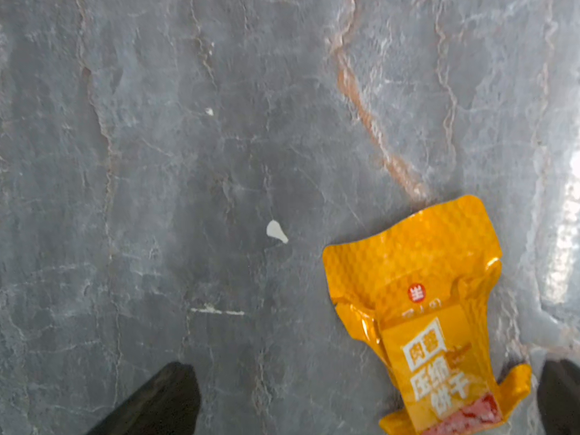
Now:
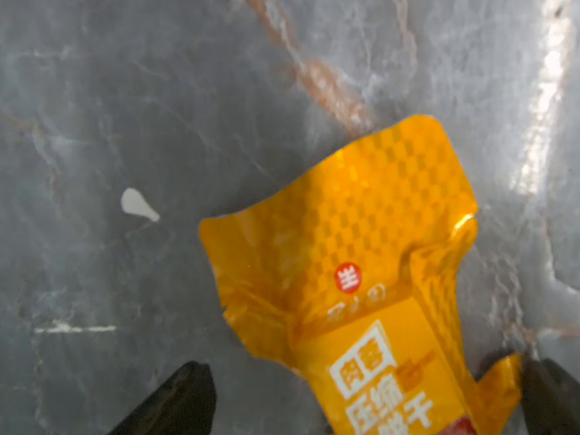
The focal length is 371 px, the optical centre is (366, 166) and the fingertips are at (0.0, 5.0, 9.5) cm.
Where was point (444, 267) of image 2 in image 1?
[480, 289]
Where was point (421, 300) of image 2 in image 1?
[464, 309]
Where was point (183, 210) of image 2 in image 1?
[303, 237]
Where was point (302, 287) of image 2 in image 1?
[386, 296]
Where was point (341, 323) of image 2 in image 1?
[412, 318]
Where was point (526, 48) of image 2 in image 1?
[521, 160]
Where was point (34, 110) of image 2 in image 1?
[227, 168]
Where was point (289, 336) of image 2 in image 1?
[377, 325]
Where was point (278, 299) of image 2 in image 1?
[370, 302]
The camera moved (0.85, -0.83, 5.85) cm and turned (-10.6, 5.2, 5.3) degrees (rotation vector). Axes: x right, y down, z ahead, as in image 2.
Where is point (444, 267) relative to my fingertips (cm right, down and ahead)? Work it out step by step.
In image 1: (480, 289)
Lens distortion: small, but non-square pixels can throw off triangulation
Depth by eye ≈ 8.4 cm
Right of the camera ≈ 1.8 cm
Down from the camera ≈ 2.1 cm
From the fingertips = (right, down, depth) − fingertips = (1.8, 2.1, 8.4) − (0.0, 5.0, 9.5) = (1.8, -2.9, -1.1) cm
Would the fingertips close on that exact spot? no
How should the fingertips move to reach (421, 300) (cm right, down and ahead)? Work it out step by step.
In image 1: (464, 309)
Lens distortion: small
Without the rotation = (464, 309) rotated by (10.6, -5.2, -5.3) degrees = (434, 225)
Disparity in y = 225 − 300 = -75 px
Pixels from centre = 225 − 166 = 59 px
Depth = (focal length × move down − pixels from centre × move ahead) ÷ disparity = (371 × (-0.83) − 59 × 5.85) ÷ (-75) = (-307.93 − 345.15) ÷ (-75) = -653.08 ÷ (-75) = 8.7 cm
Right of the camera = (x − centre x) × depth ÷ focal length = (421 − 366) × 8.7 ÷ 371 = 1.3 cm
Down from the camera = (y − centre y) × depth ÷ focal length = (300 − 166) × 8.7 ÷ 371 = 3.1 cm
From the fingertips = (right, down, depth) − fingertips = (1.3, 3.1, 8.7) − (0.0, 5.0, 9.5) = (1.3, -1.9, -0.8) cm
Would the fingertips close on that exact spot? no
